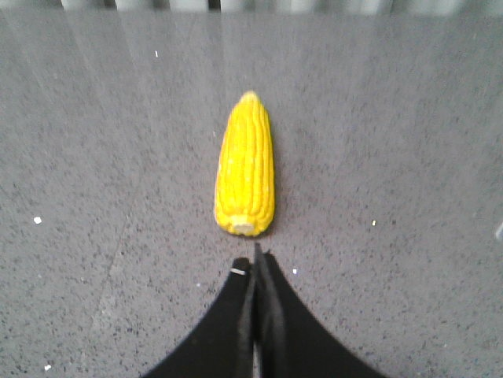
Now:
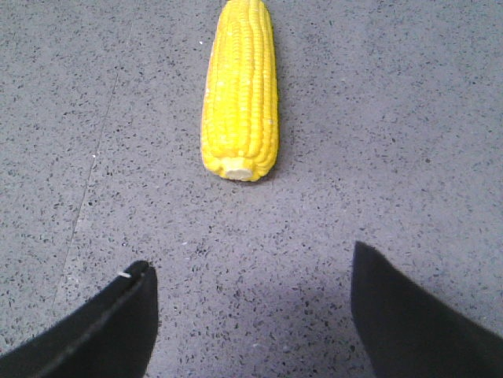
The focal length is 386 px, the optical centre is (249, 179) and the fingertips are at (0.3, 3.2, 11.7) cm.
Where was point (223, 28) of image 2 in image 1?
[233, 123]
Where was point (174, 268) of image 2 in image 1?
[189, 305]
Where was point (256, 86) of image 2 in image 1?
[257, 164]
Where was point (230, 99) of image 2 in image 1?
[238, 172]
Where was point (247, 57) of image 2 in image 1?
[251, 143]
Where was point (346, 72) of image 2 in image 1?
[328, 156]
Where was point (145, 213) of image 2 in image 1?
[167, 261]
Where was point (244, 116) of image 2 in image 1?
[248, 184]
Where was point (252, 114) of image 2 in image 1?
[254, 183]
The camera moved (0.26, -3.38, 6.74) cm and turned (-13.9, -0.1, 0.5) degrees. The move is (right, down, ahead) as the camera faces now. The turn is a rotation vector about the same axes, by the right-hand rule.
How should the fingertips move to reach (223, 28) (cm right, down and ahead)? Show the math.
Same point in image 1: (233, 123)
Lens distortion: small
Without the rotation = (233, 123) rotated by (13.9, 0.1, -0.5) degrees = (232, 22)
Disparity in x = 232 − 223 = 9 px, too small to triangulate
Depth ≈ 29.2 cm
Right of the camera = (x − centre x) × depth ÷ focal length = (223 − 249) × 29.2 ÷ 386 = -2.0 cm
Down from the camera = (y − centre y) × depth ÷ focal length = (28 − 179) × 29.2 ÷ 386 = -11.4 cm
Offset = (right, down, depth) − fingertips = (-2.0, -11.4, 29.2) − (0.3, 3.2, 11.7) = (-2.3, -14.6, 17.5) cm
Between the fingers? no
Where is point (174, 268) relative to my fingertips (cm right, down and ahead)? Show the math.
Same point in image 1: (189, 305)
Lens distortion: small
Without the rotation = (189, 305) rotated by (13.9, 0.1, -0.5) degrees = (193, 208)
Disparity in y = 208 − 268 = -60 px
Pixels from centre = 208 − 179 = 29 px
Depth = (focal length × move down − pixels from centre × move ahead) ÷ disparity = (386 × (-3.38) − 29 × 6.74) ÷ (-60) = (-1304.68 − 195.46) ÷ (-60) = -1500.14 ÷ (-60) = 25.0 cm
Right of the camera = (x − centre x) × depth ÷ focal length = (174 − 249) × 25.0 ÷ 386 = -4.9 cm
Down from the camera = (y − centre y) × depth ÷ focal length = (268 − 179) × 25.0 ÷ 386 = 5.8 cm
Offset = (right, down, depth) − fingertips = (-4.9, 5.8, 25.0) − (0.3, 3.2, 11.7) = (-5.2, 2.6, 13.3) cm
Between the fingers? no
